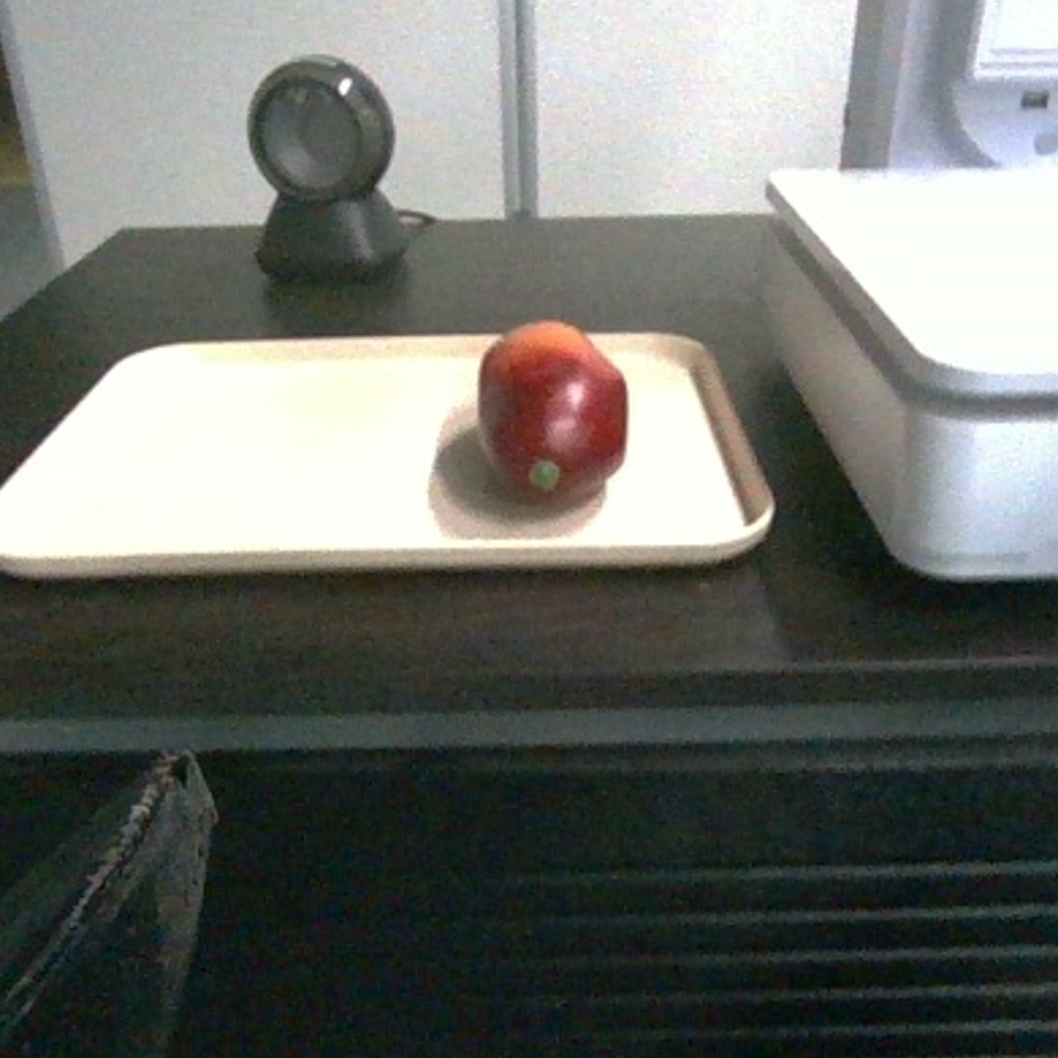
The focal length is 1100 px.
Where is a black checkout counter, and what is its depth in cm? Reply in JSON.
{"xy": [69, 628], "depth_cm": 37.3}
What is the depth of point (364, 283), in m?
0.71
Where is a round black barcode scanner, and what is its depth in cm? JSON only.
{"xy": [329, 166], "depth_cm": 70.1}
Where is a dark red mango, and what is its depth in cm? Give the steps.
Location: (552, 410)
Endpoints: (478, 410), (628, 410)
Size in the image = 628 − 478 = 150 px
Actual size ≈ 5.7 cm
Depth = focal length × actual size / size in the image = 1100 × 5.7 / 150 = 41.8 cm
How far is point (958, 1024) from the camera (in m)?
0.41
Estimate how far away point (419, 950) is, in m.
0.38
